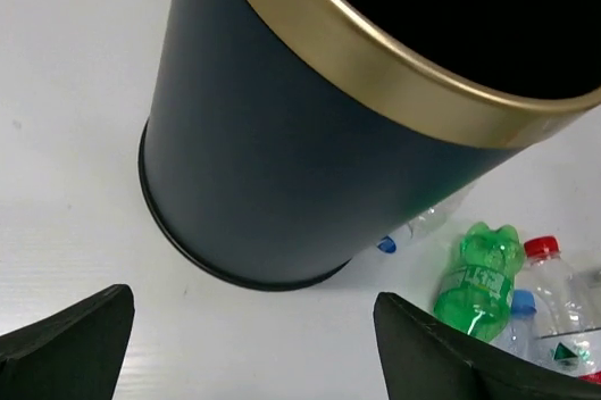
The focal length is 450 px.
Could you tell me how far to the left or right the green plastic bottle @ (477, 285) is from the fingers? 0.192 m right
